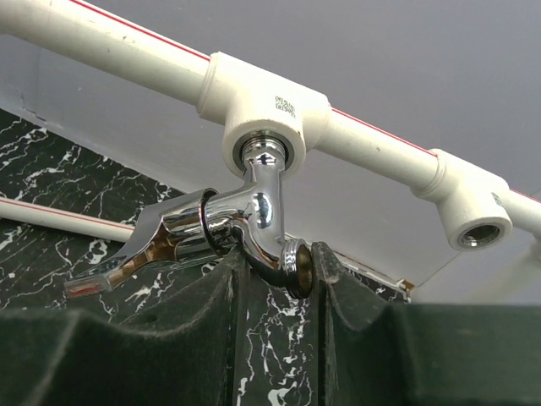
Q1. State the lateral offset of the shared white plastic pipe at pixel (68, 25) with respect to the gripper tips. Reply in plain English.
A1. 3.3in to the left to line up with the shared white plastic pipe at pixel (68, 25).

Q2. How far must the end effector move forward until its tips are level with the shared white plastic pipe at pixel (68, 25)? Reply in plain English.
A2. It's 2.6in.

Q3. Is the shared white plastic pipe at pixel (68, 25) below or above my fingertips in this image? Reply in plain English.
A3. The shared white plastic pipe at pixel (68, 25) appears above the fingertips in the image.

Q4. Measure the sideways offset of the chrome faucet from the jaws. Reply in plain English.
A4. Should be 1.2in to the left.

